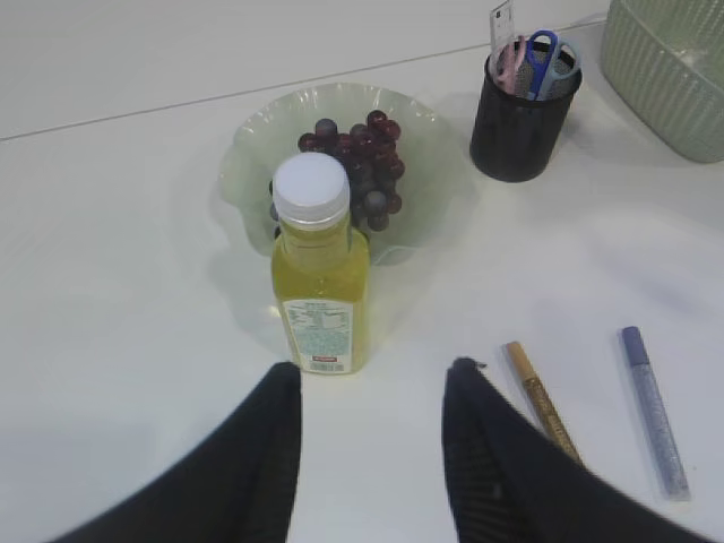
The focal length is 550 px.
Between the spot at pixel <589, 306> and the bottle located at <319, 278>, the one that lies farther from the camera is the spot at pixel <589, 306>.
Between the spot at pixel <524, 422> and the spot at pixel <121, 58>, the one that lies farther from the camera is the spot at pixel <121, 58>.
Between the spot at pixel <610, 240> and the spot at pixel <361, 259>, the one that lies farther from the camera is the spot at pixel <610, 240>.
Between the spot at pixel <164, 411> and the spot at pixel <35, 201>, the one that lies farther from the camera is the spot at pixel <35, 201>.
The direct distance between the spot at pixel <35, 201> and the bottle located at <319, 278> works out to 36.5cm.
